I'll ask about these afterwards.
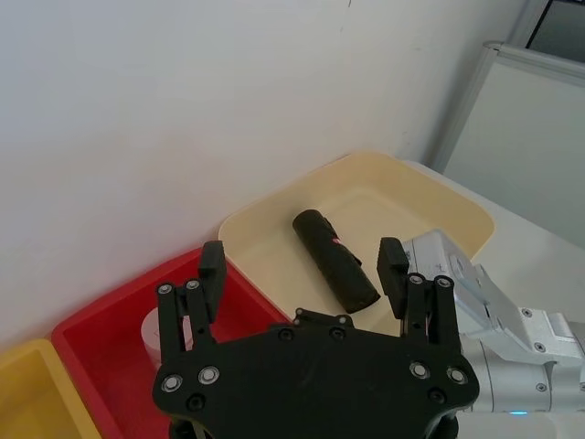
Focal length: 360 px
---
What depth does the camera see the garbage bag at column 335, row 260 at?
487 mm.

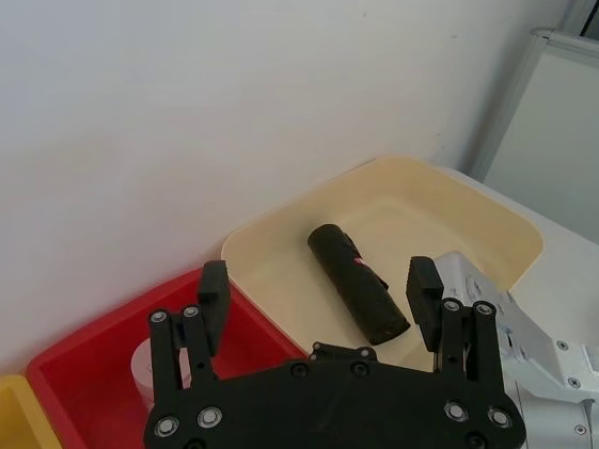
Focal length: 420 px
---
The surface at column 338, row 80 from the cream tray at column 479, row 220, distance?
Around 274 mm.

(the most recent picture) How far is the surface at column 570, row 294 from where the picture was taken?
The surface at column 570, row 294 sits about 547 mm away.

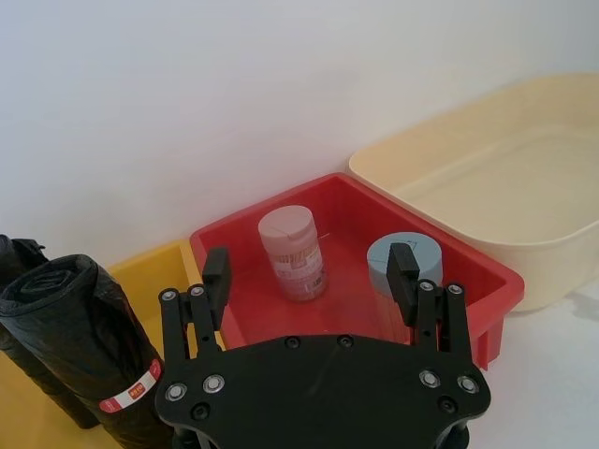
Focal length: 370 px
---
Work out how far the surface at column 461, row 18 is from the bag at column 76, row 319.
Straight line: 501 mm.

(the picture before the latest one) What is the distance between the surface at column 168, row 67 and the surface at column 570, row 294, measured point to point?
Looks like 556 mm.

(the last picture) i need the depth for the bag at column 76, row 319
Roughly 167 mm.

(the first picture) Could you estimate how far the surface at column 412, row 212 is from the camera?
I'd estimate 617 mm.

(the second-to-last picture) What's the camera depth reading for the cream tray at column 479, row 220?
Roughly 564 mm.

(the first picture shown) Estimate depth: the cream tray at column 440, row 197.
Around 561 mm.

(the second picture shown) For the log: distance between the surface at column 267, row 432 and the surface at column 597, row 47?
roughly 818 mm

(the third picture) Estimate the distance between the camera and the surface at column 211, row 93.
It's about 353 mm away.

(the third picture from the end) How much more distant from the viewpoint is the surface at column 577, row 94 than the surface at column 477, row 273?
by 458 mm

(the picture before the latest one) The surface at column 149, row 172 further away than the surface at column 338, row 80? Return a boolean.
false

